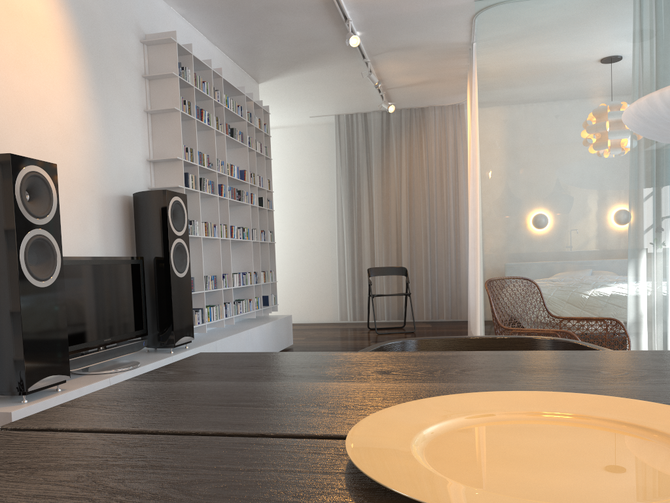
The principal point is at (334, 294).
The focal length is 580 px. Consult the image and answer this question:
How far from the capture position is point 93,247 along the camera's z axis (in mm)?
3317

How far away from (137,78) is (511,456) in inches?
156

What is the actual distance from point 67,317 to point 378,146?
551 centimetres

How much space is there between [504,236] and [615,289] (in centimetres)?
90

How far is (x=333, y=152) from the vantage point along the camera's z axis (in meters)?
8.00

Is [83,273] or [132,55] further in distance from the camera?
[132,55]

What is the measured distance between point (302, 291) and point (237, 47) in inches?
149

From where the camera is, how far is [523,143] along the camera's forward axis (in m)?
4.38

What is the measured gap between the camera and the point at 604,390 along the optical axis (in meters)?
0.73

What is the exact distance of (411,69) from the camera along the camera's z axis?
593 centimetres

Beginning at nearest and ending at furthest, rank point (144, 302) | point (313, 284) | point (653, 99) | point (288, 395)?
point (288, 395) < point (653, 99) < point (144, 302) < point (313, 284)

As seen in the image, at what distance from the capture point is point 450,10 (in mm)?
4549

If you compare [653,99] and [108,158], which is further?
[108,158]

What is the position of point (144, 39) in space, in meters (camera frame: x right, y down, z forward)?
(-1.29, -1.73, 3.92)

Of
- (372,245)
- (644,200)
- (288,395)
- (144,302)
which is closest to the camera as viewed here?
(288,395)

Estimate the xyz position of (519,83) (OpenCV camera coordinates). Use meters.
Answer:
(1.39, -1.59, 4.36)

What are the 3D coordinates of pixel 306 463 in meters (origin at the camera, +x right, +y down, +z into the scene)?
(-0.02, 0.15, 0.51)

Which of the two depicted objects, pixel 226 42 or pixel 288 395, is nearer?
pixel 288 395

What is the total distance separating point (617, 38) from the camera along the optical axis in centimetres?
420

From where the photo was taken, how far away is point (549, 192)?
4360mm

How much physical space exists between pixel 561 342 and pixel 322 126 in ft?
23.7

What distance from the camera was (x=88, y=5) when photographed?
3326 mm

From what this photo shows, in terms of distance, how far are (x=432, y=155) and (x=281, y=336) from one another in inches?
131
